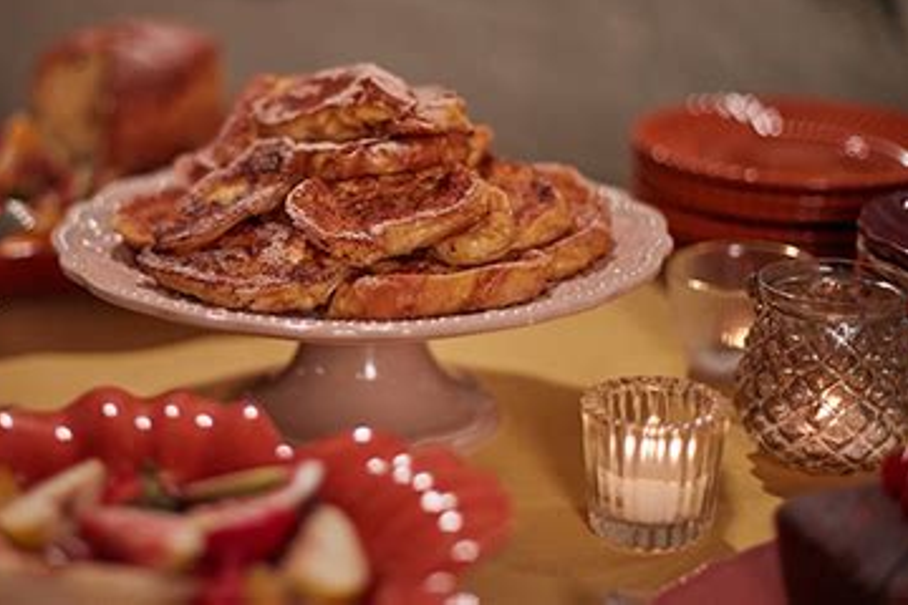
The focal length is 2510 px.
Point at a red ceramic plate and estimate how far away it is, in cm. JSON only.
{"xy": [747, 197], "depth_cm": 136.3}
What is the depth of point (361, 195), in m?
1.173
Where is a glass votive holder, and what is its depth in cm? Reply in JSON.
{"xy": [651, 460], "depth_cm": 109.1}
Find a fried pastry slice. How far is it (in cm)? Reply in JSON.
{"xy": [440, 288], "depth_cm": 113.3}
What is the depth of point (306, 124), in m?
1.203
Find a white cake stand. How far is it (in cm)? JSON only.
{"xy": [356, 349], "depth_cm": 121.9}
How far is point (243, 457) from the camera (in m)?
1.001
